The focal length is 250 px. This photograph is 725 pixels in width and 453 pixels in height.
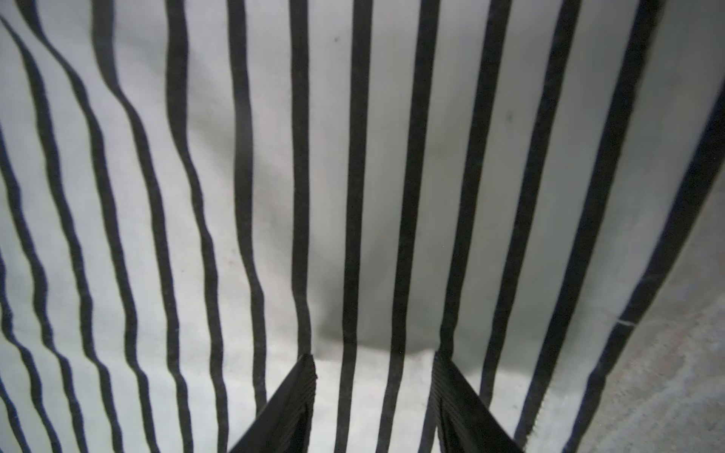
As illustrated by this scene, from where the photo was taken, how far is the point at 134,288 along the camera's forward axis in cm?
10.3

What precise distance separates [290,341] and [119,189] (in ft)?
0.269

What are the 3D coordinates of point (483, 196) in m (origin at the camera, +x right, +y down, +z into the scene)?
(0.036, -0.008, 0.083)

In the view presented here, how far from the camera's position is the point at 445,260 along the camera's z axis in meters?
0.090

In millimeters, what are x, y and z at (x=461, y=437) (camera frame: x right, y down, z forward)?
(21, 47, 60)

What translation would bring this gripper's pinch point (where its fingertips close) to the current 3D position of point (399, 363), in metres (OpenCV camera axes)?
(0.012, 0.002, 0.008)

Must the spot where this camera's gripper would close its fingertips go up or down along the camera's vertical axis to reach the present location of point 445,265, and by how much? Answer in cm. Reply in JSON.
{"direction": "up", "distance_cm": 3.6}

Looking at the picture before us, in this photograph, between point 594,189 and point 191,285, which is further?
point 191,285

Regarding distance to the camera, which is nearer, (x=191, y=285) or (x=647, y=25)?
(x=647, y=25)

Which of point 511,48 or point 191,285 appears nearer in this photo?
point 511,48

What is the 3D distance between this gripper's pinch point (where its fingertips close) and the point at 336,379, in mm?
22

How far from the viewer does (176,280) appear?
101mm

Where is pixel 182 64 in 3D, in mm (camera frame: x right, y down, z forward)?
(-59, -46, 79)

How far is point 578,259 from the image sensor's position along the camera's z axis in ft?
0.281

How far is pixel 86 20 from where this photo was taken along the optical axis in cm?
7.8

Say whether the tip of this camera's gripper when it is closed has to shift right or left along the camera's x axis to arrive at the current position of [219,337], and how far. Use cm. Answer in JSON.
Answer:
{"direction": "left", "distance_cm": 6.2}

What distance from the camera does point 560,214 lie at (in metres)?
0.082

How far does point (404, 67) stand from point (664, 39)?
6.9cm

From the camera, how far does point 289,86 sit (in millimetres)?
79

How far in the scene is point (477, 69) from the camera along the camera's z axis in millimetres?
73

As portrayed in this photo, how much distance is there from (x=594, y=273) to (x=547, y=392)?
0.161ft

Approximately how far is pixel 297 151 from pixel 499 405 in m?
0.121

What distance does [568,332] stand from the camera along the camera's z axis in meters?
0.093

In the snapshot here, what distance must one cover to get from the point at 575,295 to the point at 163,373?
0.560 ft

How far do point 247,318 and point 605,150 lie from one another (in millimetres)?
135
